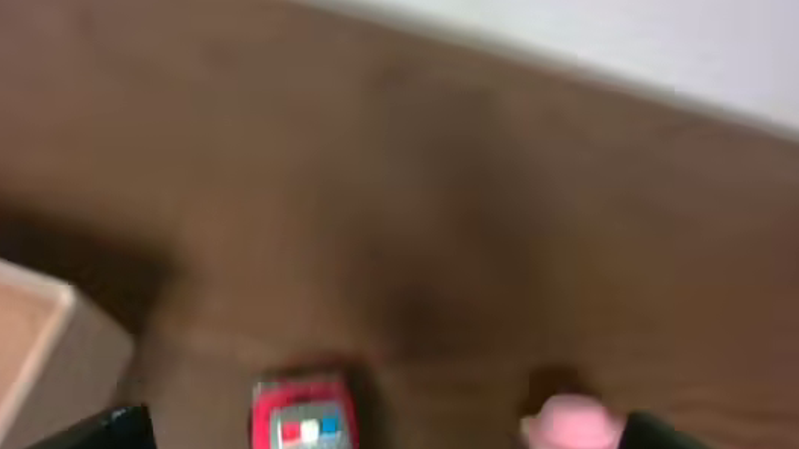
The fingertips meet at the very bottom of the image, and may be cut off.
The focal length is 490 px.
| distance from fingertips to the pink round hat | 238 millimeters. |
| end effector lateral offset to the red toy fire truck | 38 millimeters to the left. |
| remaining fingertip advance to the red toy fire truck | 120 millimeters. |
